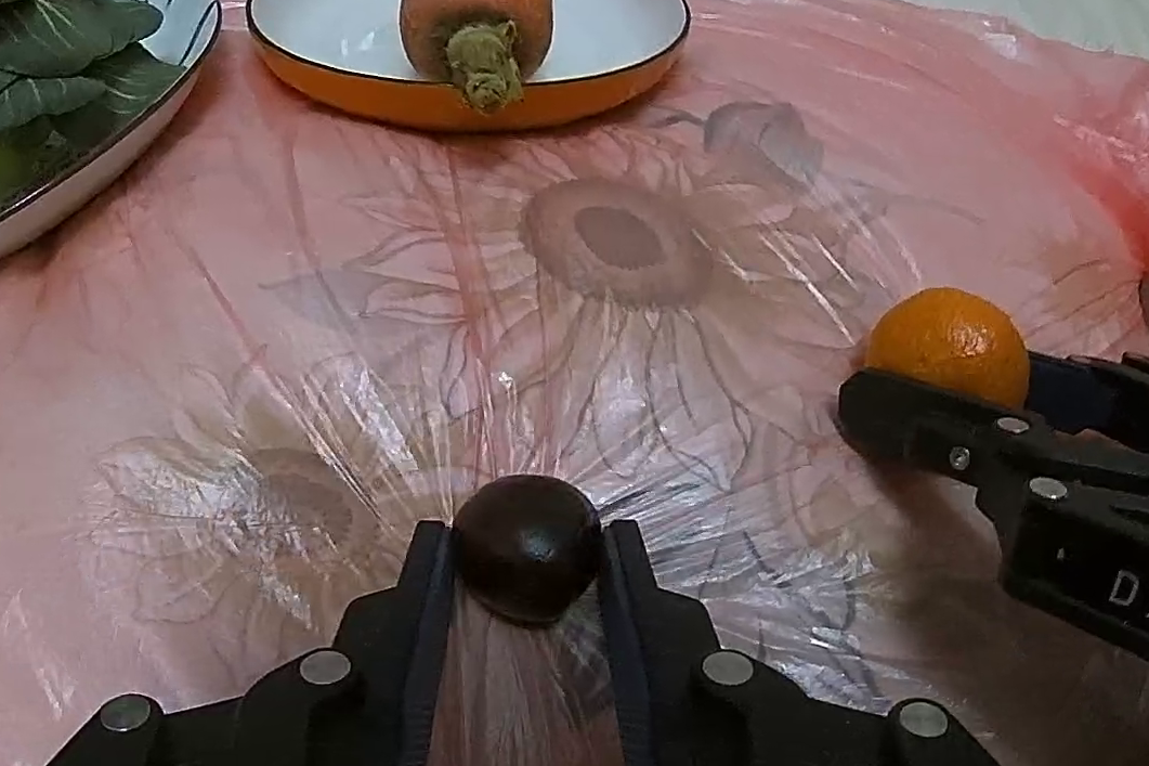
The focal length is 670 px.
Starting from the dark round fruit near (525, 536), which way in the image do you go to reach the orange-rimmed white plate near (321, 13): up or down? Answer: Up
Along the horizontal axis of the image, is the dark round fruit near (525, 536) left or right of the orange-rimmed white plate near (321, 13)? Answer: Right
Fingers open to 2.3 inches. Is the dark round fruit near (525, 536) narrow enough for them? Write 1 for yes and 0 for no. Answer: 1
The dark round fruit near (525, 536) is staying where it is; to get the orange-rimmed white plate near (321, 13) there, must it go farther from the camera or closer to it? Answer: Closer
